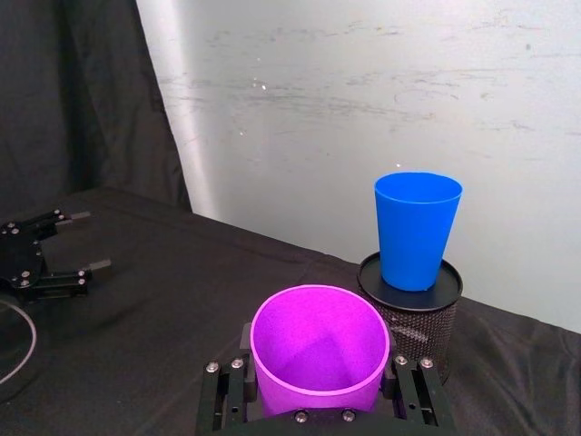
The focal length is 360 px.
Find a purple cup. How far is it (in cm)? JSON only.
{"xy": [320, 340], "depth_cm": 16.3}
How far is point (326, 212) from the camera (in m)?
0.850
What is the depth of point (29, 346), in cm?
38.7
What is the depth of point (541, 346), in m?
0.344
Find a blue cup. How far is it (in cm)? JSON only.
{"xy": [416, 203], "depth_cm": 24.0}
